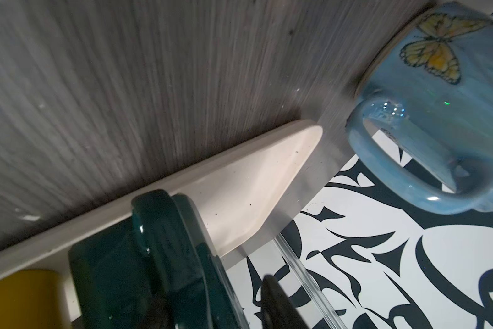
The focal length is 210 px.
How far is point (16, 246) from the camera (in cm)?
9.4
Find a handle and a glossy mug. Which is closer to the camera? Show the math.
Handle: pixel (164, 240), depth ≈ 8.4 cm
Glossy mug: pixel (436, 87), depth ≈ 13.3 cm
Compare the depths: 8.4 < 13.3
Answer: handle
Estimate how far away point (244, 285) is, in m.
0.783
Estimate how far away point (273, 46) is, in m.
0.098
